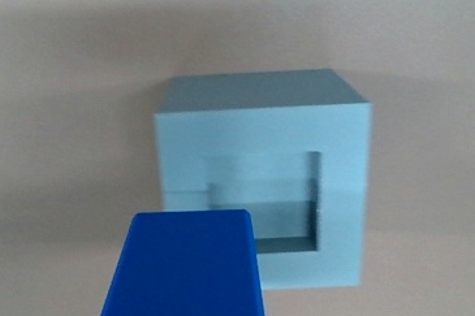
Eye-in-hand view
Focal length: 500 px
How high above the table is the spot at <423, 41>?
About 0 millimeters

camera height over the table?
About 285 millimeters

